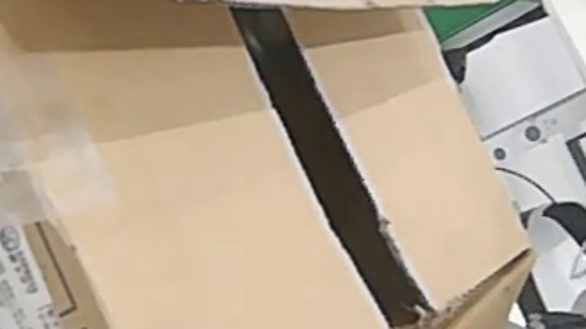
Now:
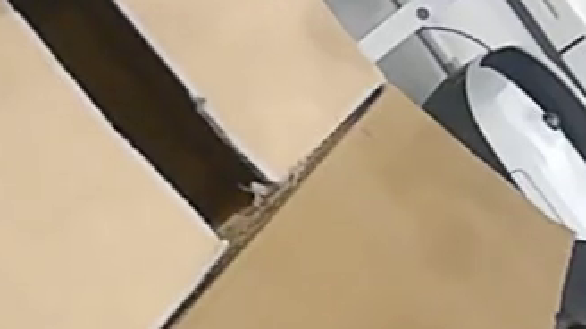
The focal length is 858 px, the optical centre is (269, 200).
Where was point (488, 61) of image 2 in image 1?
[551, 212]
